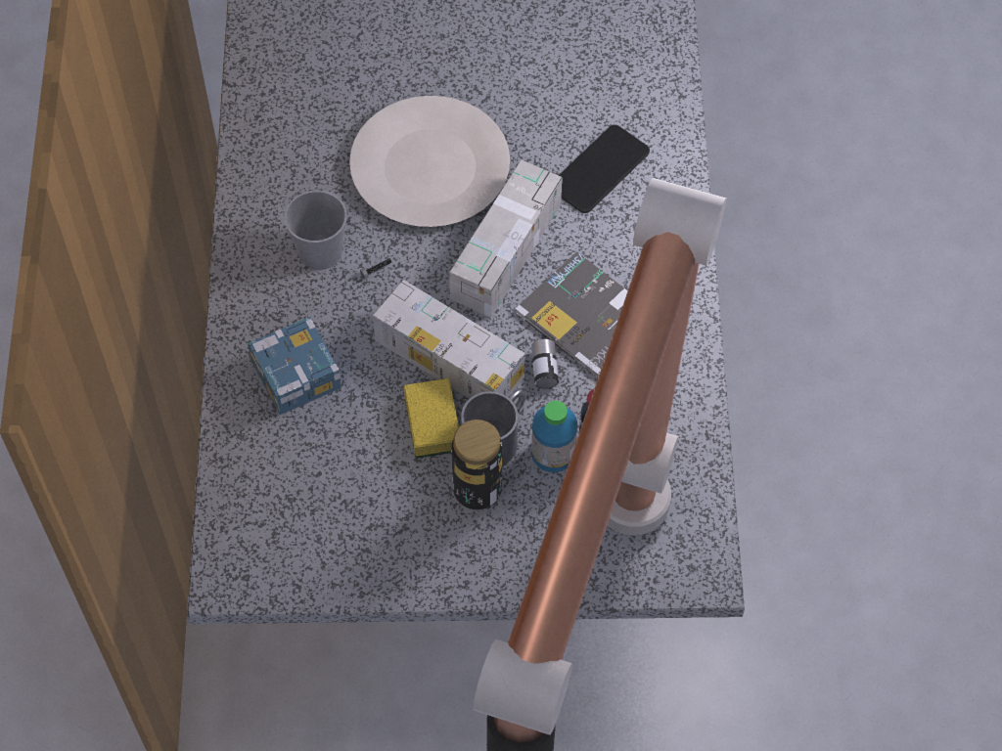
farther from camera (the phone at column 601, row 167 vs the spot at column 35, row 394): the phone at column 601, row 167
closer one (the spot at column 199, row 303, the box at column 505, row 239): the box at column 505, row 239
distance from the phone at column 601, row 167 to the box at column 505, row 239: 0.23 m
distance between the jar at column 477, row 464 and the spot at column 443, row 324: 0.26 m
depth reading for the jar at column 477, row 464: 2.55 m
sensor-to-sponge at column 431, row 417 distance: 2.70 m
